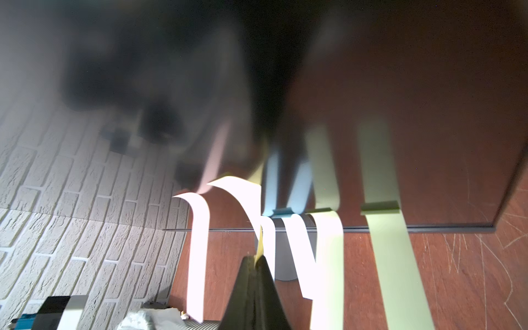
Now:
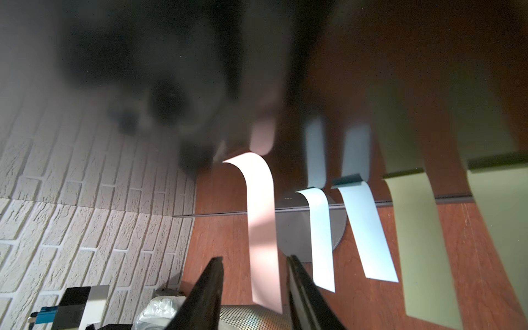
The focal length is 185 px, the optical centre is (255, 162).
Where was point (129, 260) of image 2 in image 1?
[119, 271]
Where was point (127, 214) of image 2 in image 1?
[120, 226]
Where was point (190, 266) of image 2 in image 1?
[180, 280]
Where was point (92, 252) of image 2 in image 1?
[84, 261]
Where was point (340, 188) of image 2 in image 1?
[281, 217]
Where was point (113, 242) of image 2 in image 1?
[105, 253]
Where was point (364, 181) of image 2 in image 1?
[295, 214]
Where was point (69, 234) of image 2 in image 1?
[62, 244]
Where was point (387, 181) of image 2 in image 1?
[312, 214]
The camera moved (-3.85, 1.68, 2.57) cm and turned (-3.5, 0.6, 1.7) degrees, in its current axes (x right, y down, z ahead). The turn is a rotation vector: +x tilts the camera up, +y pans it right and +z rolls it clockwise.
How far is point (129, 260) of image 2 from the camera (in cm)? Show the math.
Match in image 1: (119, 271)
Lens distortion: small, but non-square pixels can throw off triangulation
Estimated depth ≈ 67.8 cm
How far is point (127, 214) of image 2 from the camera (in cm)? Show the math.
Match in image 1: (120, 226)
Lens distortion: small
With the camera's turn undone = (120, 226) rotated by (3.5, -0.6, -1.7) degrees = (121, 218)
Shift in x = 121 − 127 = -6 px, too small to triangulate
Estimated depth ≈ 69.1 cm
